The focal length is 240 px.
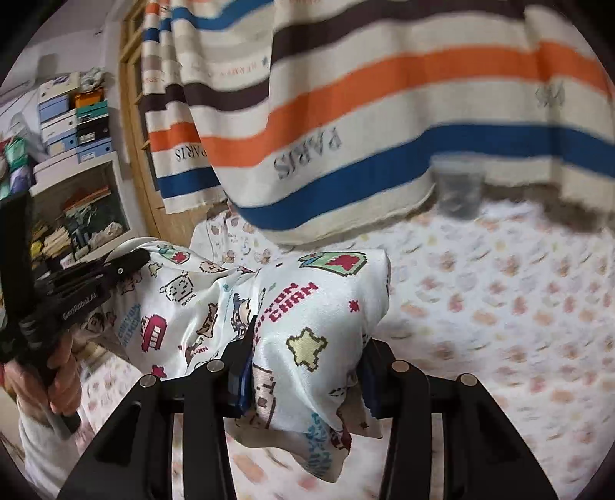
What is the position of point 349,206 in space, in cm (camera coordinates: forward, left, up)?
(38.6, -7.1, 8.9)

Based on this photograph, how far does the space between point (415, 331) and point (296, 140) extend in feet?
1.148

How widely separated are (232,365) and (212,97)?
1.638 feet

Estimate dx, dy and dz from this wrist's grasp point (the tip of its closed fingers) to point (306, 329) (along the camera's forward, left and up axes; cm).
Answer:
(-5.0, 0.1, 1.2)

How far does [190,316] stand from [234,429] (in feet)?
0.314

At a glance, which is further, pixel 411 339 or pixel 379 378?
pixel 411 339

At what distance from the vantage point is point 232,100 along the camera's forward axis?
1.248ft

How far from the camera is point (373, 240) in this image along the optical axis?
419 mm

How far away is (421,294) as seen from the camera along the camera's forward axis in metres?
0.369

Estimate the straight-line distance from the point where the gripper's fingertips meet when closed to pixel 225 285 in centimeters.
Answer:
7.2

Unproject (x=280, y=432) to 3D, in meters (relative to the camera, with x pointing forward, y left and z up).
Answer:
(0.073, 0.010, -0.067)

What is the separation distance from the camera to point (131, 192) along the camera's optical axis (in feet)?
3.292

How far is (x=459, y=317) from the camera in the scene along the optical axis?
32.4 cm

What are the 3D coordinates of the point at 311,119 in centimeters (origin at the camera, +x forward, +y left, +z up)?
(32.4, -0.6, 22.1)

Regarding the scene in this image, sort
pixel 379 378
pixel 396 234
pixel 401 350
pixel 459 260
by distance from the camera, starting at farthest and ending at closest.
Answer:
1. pixel 396 234
2. pixel 459 260
3. pixel 401 350
4. pixel 379 378

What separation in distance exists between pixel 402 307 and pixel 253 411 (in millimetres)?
342

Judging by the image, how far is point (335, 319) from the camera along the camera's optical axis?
8.3 cm

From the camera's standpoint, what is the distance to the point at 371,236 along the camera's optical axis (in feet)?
1.374

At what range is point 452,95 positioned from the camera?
27.2 centimetres

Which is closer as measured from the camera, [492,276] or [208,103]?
[492,276]

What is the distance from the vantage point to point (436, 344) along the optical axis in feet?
0.974

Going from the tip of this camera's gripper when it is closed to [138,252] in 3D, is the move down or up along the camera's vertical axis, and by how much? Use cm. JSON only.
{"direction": "up", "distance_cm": 4.3}

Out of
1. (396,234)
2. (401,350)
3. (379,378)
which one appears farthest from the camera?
(396,234)

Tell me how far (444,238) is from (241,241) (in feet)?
1.521

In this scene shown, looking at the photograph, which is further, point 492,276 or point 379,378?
point 492,276

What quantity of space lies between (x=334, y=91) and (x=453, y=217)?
0.942 feet

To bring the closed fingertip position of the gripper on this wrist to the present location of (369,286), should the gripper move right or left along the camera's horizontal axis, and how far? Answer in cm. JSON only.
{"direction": "right", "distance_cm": 2.5}
